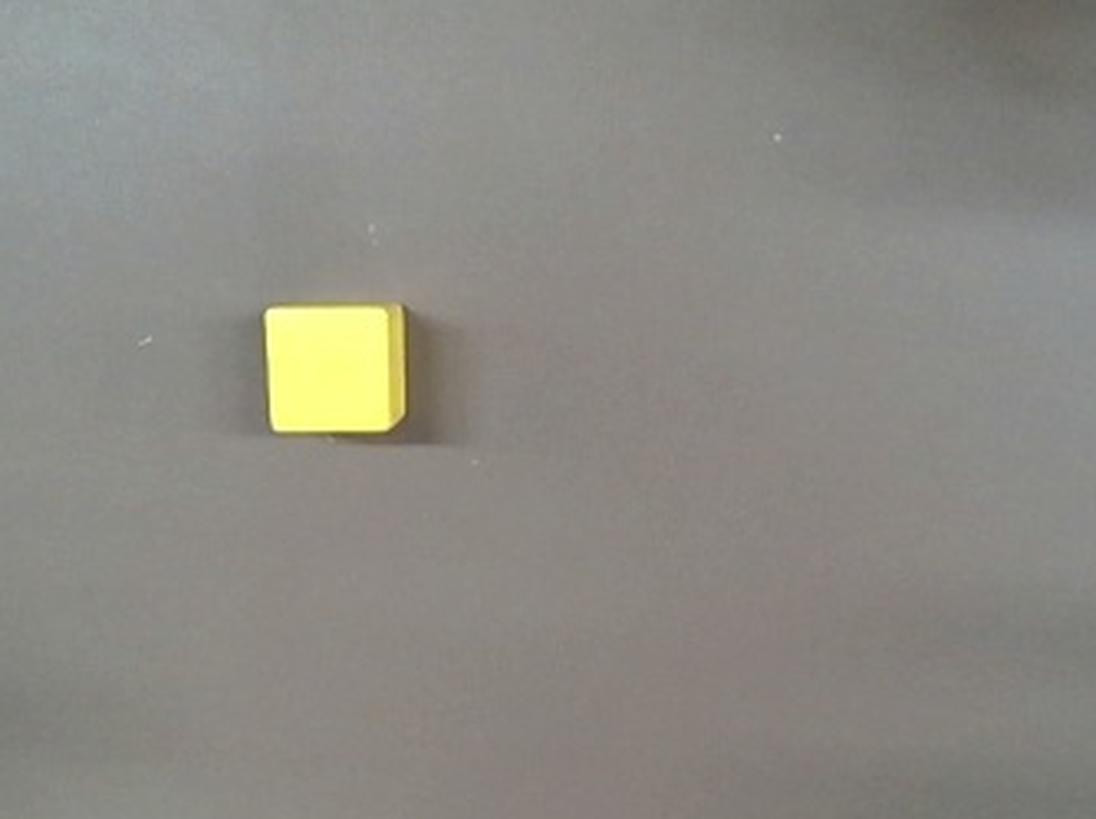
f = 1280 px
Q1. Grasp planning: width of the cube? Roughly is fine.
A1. 6 centimeters

